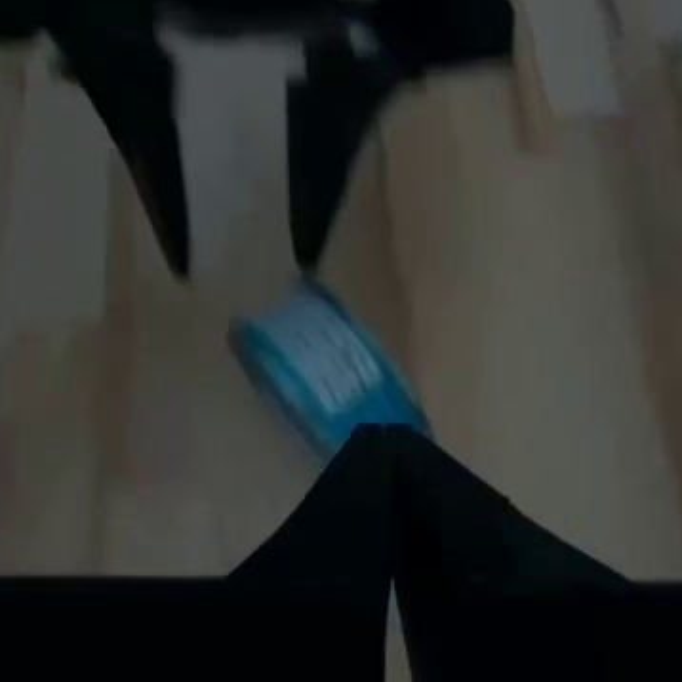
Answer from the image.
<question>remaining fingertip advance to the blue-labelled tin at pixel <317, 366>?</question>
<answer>82 millimeters</answer>
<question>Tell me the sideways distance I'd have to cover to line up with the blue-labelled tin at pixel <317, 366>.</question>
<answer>left 13 millimeters</answer>
